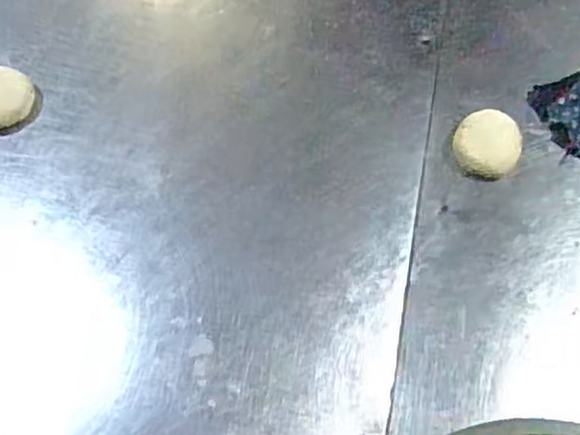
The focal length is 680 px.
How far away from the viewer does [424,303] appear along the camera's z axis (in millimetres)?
601

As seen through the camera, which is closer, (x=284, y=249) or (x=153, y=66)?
(x=284, y=249)

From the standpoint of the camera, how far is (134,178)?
2.144 ft

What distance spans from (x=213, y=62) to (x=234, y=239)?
0.683 ft

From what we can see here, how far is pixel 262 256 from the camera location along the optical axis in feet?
2.031

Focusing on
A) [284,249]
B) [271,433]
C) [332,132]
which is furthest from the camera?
[332,132]

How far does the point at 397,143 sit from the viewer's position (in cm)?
67.6

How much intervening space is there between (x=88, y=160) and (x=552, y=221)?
44.7 cm

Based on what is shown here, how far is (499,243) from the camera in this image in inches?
24.40

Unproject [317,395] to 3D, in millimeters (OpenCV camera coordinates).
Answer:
(23, 145, 563)

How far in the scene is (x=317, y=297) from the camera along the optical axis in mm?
600

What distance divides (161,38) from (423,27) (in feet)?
0.943

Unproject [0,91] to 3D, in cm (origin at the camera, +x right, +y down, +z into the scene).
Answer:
(-28.4, -12.5, 68.4)

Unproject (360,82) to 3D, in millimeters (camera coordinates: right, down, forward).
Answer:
(75, -143, 710)

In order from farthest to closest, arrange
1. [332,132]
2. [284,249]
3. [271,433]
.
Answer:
[332,132] → [284,249] → [271,433]

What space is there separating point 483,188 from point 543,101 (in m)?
0.120

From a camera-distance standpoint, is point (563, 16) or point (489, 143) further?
point (563, 16)

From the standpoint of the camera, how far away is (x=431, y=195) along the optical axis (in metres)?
0.648

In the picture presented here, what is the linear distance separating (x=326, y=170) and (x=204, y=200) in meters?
0.122

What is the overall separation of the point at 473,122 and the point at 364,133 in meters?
0.109

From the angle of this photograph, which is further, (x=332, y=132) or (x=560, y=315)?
(x=332, y=132)

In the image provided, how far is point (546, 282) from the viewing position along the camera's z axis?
59.8 centimetres

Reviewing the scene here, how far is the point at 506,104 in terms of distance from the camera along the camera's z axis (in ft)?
2.235
